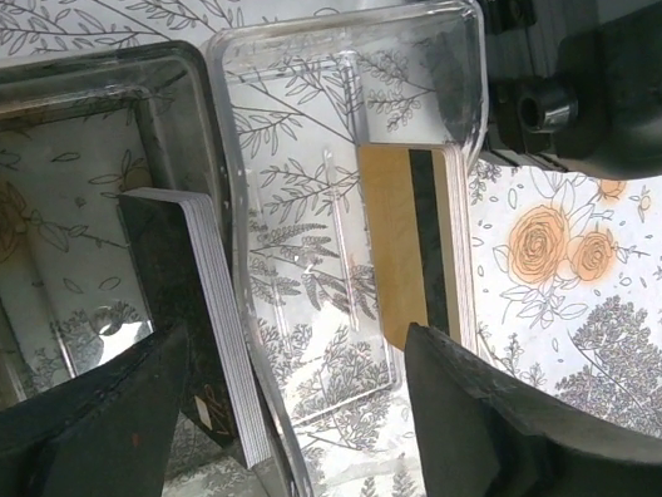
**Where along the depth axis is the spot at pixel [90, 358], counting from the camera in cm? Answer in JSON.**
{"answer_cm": 18.8}

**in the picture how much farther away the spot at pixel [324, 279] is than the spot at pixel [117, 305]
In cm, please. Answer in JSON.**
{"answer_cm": 3.6}

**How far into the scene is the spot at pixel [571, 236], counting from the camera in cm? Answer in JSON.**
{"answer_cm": 28.1}

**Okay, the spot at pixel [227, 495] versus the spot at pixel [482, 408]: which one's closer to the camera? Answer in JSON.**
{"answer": "spot at pixel [482, 408]"}

